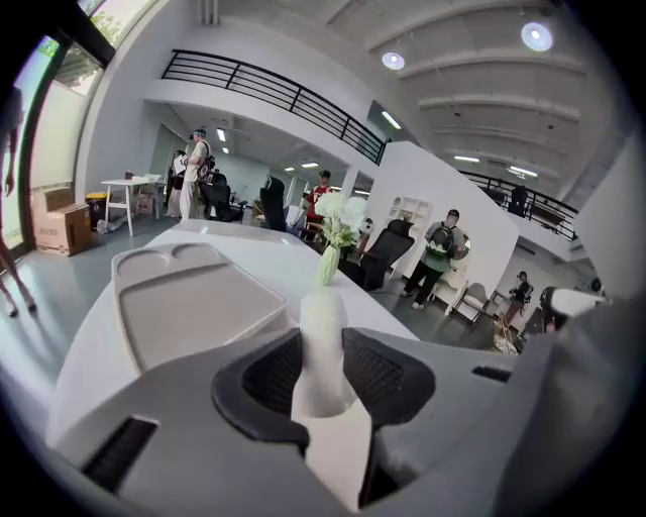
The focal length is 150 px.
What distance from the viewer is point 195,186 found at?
1.896 metres

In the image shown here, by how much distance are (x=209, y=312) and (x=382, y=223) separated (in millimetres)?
4421

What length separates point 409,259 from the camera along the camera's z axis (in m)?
3.417

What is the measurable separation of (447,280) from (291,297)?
10.590 feet

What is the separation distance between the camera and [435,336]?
1.596 meters

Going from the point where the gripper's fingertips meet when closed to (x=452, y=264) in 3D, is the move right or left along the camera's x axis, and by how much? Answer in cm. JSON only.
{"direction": "right", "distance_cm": 258.9}

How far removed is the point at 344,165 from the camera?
4419 mm

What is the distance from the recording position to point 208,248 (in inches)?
11.09

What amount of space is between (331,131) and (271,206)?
3.544 meters

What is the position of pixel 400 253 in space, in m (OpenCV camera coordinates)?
(0.736, -0.026, 1.361)

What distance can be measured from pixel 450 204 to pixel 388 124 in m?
4.740

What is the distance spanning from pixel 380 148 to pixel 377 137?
39.0 centimetres

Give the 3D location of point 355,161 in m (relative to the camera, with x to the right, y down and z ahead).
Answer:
(0.974, -2.850, 4.048)

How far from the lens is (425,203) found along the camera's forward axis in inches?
122.44

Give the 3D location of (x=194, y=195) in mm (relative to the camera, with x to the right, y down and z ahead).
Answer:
(-2104, -1004, 1954)

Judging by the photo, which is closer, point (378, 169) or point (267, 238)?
point (267, 238)

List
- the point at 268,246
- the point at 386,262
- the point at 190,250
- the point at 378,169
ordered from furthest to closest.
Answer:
the point at 378,169, the point at 386,262, the point at 268,246, the point at 190,250

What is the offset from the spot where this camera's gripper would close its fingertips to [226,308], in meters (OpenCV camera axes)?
(-0.135, 0.015, 0.065)

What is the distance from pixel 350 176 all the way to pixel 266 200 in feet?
12.038

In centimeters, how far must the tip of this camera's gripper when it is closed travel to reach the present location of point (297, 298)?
25.7

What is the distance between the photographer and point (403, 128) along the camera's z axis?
14.848 ft

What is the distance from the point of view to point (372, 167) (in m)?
4.399

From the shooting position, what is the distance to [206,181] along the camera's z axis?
155.7 cm

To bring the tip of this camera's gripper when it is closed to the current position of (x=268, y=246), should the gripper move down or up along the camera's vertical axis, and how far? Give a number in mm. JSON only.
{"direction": "up", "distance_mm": 95}

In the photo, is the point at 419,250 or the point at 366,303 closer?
the point at 366,303

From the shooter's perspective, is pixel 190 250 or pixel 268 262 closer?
pixel 190 250

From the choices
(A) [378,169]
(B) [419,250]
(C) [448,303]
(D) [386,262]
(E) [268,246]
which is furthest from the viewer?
(A) [378,169]
